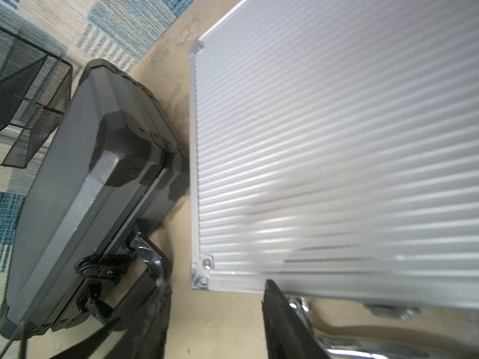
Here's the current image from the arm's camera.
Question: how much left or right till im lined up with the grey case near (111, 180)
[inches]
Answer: Left 3.8 in

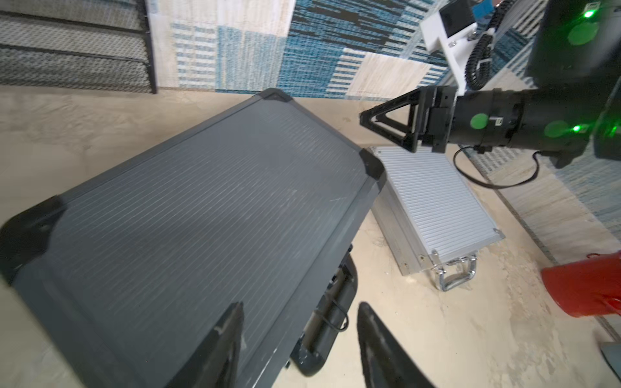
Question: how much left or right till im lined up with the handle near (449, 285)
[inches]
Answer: Right 9.8 in

